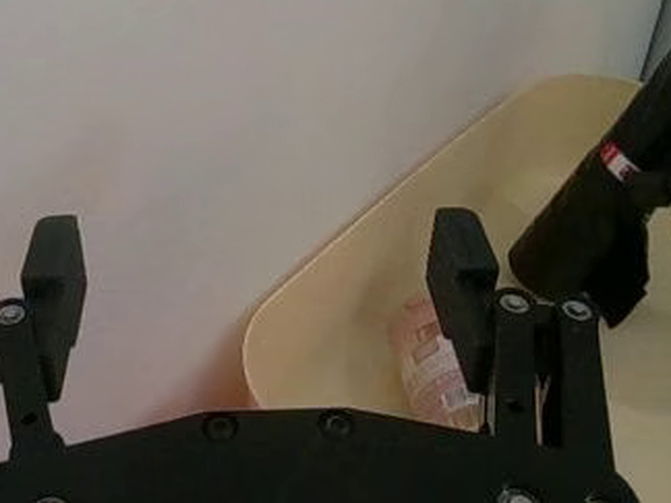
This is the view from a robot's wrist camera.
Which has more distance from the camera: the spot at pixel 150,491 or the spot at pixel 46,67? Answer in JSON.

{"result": "spot at pixel 46,67"}

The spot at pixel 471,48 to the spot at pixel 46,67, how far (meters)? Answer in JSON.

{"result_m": 0.290}

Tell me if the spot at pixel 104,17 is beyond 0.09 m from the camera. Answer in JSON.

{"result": true}

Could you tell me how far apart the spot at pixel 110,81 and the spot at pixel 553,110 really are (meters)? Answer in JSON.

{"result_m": 0.387}

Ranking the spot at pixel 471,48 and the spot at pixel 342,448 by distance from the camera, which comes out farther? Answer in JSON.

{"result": "spot at pixel 471,48"}

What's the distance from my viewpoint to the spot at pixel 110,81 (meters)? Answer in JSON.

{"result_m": 0.232}

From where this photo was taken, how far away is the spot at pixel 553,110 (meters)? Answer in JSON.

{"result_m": 0.554}

